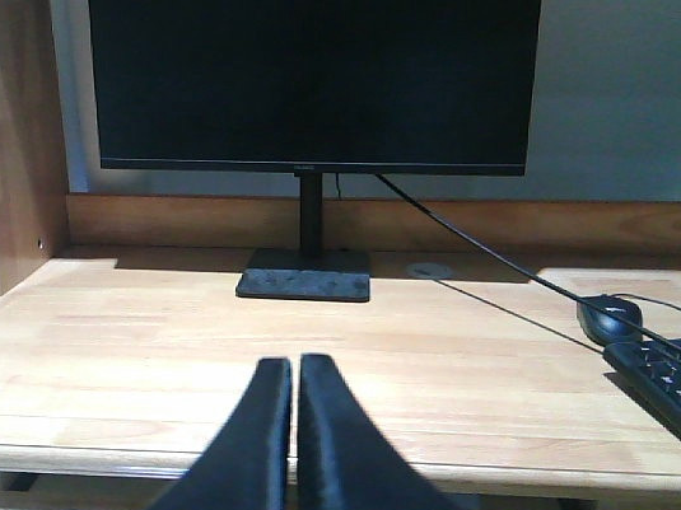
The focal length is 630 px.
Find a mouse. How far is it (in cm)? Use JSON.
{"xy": [609, 319], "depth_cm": 68.1}
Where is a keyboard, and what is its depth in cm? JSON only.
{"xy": [663, 385], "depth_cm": 53.7}
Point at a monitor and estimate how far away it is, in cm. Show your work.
Location: (313, 62)
Endpoints: (98, 130), (527, 130)
Size in the image = 527 - 98 = 429 px
True size ≈ 51.4 cm
Depth = focal length × true size / size in the image = 630 × 51.4 / 429 = 75.5 cm
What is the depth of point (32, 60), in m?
0.825
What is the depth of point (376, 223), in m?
0.958
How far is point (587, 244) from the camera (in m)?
0.943
